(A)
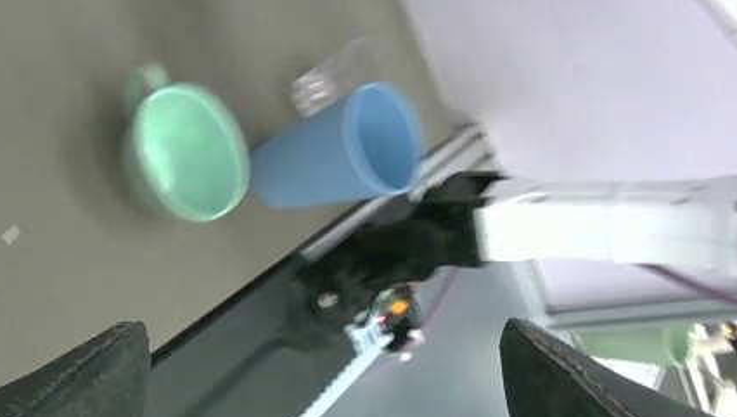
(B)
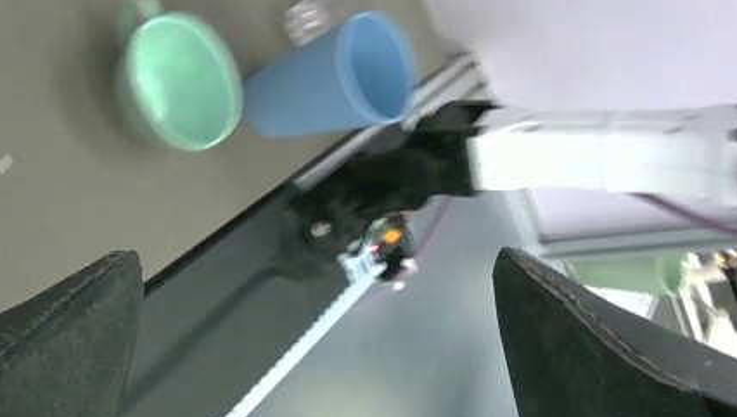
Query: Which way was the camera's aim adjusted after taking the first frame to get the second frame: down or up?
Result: down
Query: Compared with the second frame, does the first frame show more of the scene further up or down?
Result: up
